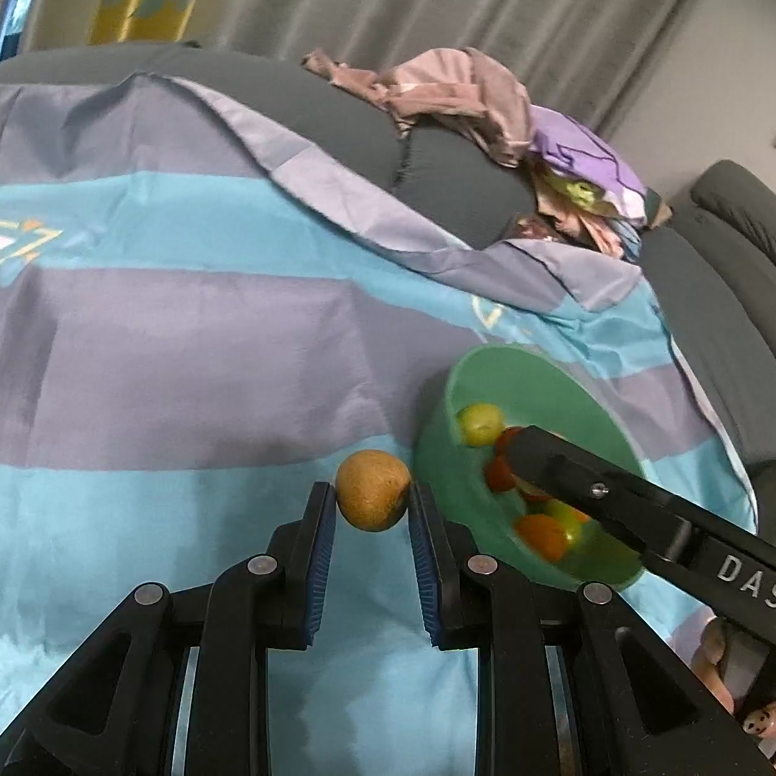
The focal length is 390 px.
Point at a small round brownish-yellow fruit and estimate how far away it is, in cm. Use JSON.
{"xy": [374, 490], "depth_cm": 11.9}
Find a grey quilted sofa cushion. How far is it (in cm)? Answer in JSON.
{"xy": [265, 92], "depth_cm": 38.1}
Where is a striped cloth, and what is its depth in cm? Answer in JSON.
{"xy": [128, 366], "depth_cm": 22.8}
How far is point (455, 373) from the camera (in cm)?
23.5
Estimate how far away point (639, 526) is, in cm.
7.4
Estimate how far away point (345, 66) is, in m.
0.486
